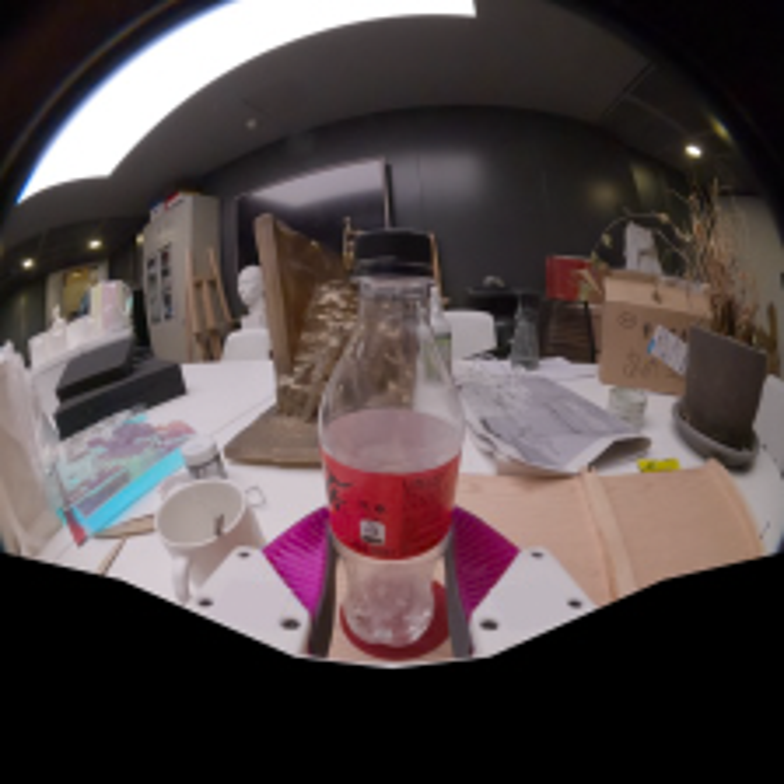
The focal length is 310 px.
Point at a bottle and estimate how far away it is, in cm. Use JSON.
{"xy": [390, 414], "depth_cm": 9.0}
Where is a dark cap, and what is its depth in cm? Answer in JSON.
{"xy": [386, 250], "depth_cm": 8.6}
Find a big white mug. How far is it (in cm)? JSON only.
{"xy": [201, 519], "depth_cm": 22.6}
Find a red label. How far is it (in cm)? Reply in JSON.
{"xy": [376, 516], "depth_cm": 9.7}
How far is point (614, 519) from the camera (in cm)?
22.6
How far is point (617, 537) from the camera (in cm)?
20.3
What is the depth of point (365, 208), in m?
2.086
